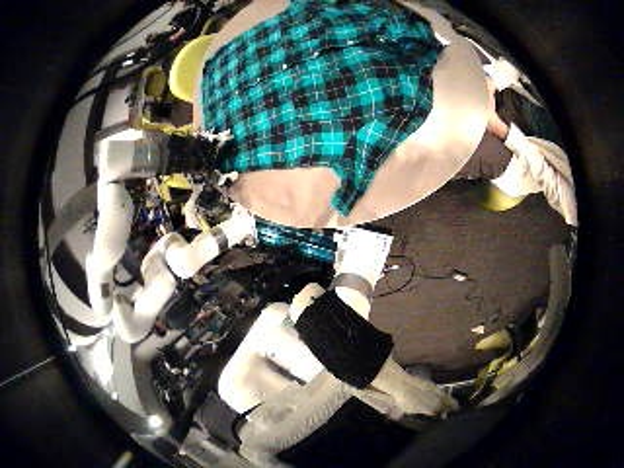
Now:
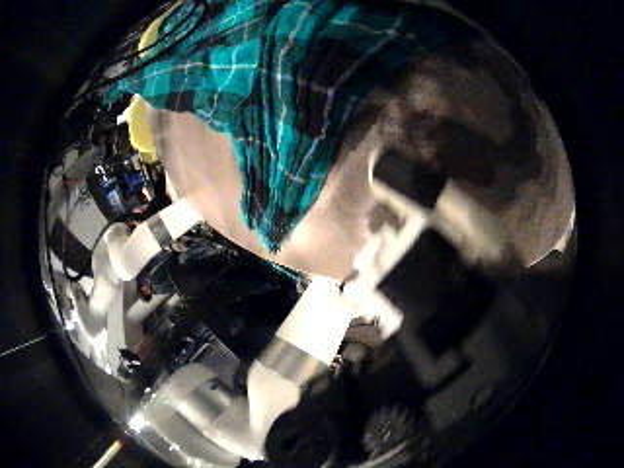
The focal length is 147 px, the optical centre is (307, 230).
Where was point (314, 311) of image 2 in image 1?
[358, 257]
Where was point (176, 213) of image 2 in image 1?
[234, 225]
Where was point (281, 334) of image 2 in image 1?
[343, 272]
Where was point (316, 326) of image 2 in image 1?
[362, 264]
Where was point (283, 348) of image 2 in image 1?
[347, 275]
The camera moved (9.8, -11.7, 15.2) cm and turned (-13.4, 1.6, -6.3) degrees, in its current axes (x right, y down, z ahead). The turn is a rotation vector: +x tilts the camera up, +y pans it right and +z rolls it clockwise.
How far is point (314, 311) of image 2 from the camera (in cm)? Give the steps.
In image 1: (358, 257)
Lens distortion: too large to triangulate
Estimated depth ~ 19.4 cm
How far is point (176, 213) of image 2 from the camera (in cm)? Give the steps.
In image 1: (234, 225)
Lens distortion: too large to triangulate
Estimated depth ~ 32.7 cm
